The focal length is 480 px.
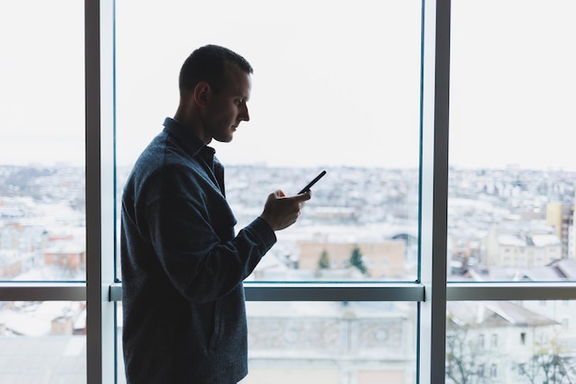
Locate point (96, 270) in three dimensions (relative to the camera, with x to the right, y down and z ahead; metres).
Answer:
(-0.62, 0.25, 1.55)

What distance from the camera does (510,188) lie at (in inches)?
67.6

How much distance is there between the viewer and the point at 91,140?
153 centimetres

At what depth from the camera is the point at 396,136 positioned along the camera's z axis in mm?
1708

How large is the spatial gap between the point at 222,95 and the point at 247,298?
29.8 inches

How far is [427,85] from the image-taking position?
162 centimetres

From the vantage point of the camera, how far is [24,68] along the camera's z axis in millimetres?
1698

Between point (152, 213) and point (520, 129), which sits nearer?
point (152, 213)

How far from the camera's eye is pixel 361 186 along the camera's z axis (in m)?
1.71

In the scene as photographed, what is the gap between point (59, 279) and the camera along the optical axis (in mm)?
1693

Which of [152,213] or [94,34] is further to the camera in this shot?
[94,34]

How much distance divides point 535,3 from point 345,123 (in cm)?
80

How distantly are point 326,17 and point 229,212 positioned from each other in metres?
0.88

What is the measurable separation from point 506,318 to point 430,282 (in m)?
0.37

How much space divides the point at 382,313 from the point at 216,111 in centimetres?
96

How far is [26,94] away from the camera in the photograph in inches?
66.9

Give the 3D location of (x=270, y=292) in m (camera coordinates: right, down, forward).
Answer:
(-0.06, 0.35, 1.66)

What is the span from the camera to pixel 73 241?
66.7 inches

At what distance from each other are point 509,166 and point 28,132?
171 centimetres

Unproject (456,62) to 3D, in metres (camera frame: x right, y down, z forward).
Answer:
(0.59, -0.46, 1.68)
